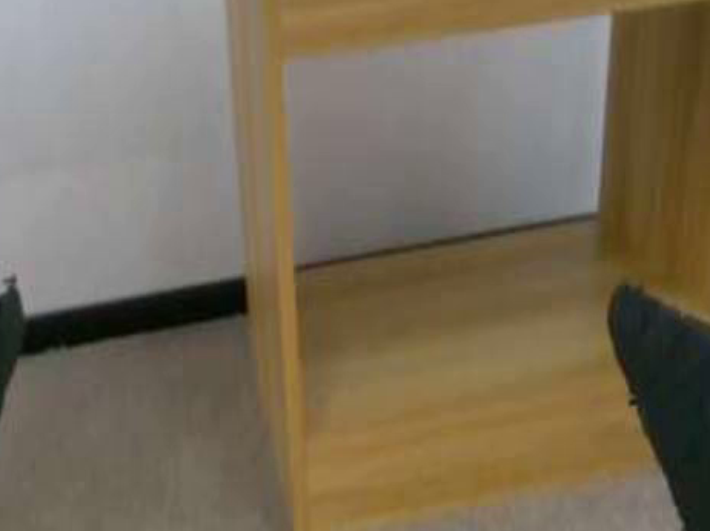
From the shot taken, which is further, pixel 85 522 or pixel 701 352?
pixel 85 522

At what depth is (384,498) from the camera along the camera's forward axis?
0.816 metres

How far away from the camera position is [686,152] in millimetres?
1009

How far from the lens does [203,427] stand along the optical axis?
98.4cm

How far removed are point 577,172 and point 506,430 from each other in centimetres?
60.7

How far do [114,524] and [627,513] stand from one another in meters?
0.576

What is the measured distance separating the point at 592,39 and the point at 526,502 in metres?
0.673

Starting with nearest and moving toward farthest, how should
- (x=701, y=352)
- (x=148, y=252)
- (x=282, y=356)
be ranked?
(x=701, y=352)
(x=282, y=356)
(x=148, y=252)

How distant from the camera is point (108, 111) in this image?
1114 mm

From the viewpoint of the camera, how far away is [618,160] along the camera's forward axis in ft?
3.765

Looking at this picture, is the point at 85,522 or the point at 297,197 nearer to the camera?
the point at 85,522

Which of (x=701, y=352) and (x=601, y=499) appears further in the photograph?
(x=601, y=499)

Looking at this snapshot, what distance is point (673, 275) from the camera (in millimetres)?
1049

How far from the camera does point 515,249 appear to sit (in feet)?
3.789

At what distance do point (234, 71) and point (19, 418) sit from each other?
19.31 inches

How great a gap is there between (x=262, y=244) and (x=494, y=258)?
42.3cm

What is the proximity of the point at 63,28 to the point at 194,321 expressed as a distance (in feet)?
1.327

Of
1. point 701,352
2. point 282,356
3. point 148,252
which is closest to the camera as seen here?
point 701,352

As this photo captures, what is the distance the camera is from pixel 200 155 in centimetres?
116.8

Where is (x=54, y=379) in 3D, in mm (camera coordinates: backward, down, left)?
(-1100, 133, 466)

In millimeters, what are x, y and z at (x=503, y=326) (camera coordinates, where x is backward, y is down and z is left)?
(-969, 59, -184)

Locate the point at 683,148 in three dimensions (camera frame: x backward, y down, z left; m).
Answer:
(-1.012, -0.111, -0.414)

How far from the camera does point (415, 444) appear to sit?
80.9 centimetres
